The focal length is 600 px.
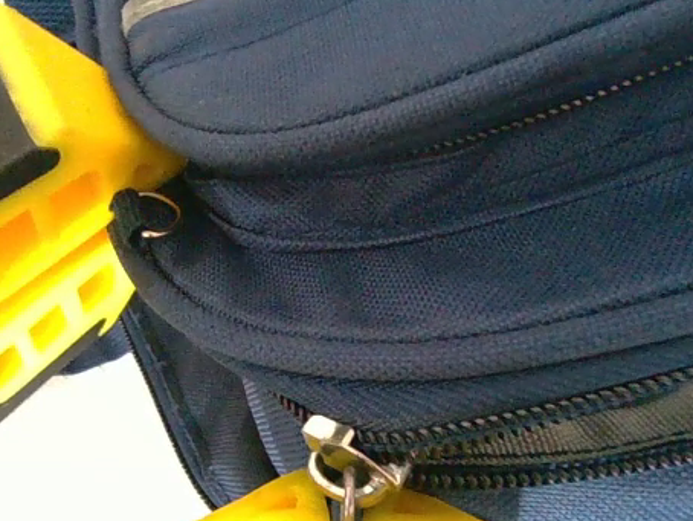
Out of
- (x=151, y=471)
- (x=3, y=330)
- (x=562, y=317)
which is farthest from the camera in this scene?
(x=151, y=471)

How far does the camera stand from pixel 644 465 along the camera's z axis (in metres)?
0.082

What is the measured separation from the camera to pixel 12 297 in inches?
3.80

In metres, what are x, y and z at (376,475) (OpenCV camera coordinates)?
(0.004, 0.029, 0.079)

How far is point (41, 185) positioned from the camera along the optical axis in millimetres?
84

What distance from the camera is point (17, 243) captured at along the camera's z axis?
0.287 feet

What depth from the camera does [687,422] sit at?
8.1cm

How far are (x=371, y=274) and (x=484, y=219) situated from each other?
0.70 inches

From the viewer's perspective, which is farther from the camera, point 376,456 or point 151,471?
point 151,471

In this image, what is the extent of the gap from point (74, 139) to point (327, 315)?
4.3 cm

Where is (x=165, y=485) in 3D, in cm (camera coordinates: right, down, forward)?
(-6.9, 8.5, 22.3)

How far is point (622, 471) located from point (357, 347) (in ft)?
0.134

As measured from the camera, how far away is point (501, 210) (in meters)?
0.085

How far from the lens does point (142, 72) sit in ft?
0.316

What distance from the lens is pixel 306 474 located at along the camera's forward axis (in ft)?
0.292

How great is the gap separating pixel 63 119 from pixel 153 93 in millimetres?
15
